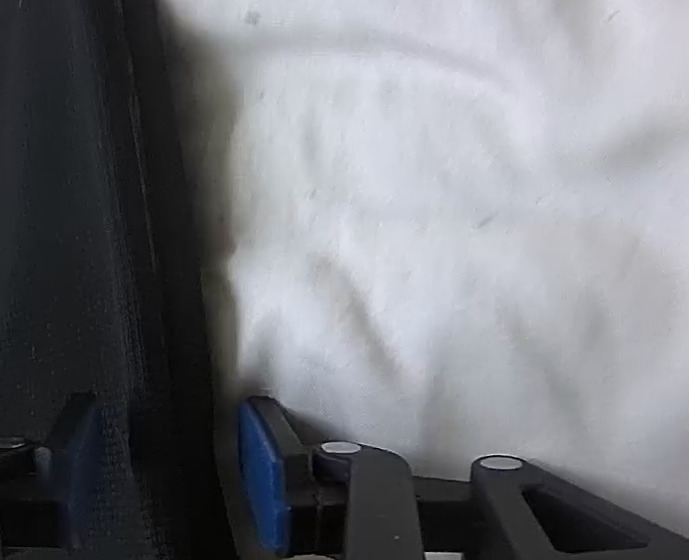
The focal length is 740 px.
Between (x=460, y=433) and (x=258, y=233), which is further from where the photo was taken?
(x=258, y=233)

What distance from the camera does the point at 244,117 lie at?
175 mm

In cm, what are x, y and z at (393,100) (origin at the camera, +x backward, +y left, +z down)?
(-14.7, -1.1, -3.6)

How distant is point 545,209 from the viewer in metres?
0.122

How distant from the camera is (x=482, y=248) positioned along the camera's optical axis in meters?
0.130

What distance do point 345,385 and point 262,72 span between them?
3.10 inches

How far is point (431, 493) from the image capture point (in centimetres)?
9.2

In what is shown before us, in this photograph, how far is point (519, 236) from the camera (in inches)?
4.90

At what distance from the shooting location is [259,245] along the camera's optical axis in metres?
0.166

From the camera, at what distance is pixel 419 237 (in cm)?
13.9

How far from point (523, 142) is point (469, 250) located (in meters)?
0.021

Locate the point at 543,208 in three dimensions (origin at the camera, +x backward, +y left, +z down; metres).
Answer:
(-0.122, -0.034, -0.012)

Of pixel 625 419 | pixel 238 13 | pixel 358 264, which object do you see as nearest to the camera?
pixel 625 419

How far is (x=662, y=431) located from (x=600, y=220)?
3.5 cm

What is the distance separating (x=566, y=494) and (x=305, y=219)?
0.289 feet

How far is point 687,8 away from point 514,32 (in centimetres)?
3.5

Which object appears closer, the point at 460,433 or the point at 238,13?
the point at 460,433

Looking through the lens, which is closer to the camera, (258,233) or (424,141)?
(424,141)

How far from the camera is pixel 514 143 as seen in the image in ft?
0.418

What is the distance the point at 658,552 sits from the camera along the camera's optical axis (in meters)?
0.072

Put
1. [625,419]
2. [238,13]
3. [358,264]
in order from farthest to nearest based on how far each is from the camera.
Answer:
1. [238,13]
2. [358,264]
3. [625,419]

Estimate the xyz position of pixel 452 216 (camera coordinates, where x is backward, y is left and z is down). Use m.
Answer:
(-0.135, -0.020, -0.011)
